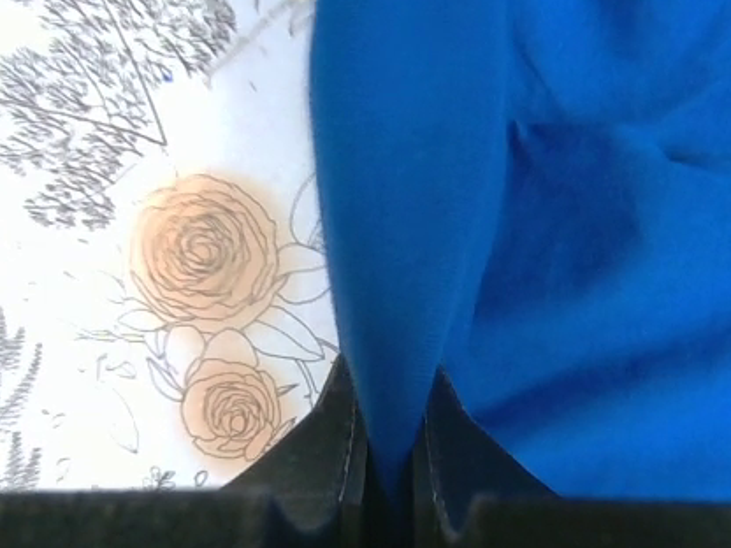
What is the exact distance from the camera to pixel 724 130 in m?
0.158

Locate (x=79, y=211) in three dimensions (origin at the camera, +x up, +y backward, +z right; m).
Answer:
(0.016, -0.179, -0.072)

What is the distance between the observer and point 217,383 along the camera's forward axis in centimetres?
18.1

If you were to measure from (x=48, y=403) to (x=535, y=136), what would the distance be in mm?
141

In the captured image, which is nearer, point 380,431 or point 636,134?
point 380,431

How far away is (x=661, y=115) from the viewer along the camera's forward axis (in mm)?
158

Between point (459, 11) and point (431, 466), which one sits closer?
point (431, 466)

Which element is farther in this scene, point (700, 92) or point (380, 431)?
point (700, 92)

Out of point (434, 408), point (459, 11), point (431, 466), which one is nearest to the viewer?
point (431, 466)

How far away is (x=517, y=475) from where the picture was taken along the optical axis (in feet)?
0.274

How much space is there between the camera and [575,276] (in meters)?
0.153

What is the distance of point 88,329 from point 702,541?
174 mm

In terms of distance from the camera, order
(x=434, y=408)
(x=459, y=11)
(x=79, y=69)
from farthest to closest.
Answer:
(x=79, y=69), (x=459, y=11), (x=434, y=408)

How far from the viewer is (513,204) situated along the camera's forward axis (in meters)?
0.156

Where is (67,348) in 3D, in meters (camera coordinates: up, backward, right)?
(-0.019, -0.182, -0.077)

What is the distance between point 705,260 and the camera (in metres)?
0.154

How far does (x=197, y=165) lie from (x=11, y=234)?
2.02 inches

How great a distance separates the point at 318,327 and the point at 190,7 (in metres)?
0.086

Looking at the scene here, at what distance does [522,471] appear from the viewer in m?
0.085

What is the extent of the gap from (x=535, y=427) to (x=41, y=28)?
0.155 meters

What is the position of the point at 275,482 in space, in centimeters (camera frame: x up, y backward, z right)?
(-2.4, -8.1, -1.1)

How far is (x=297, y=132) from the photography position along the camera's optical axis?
0.572ft

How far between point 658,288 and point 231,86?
0.372 feet
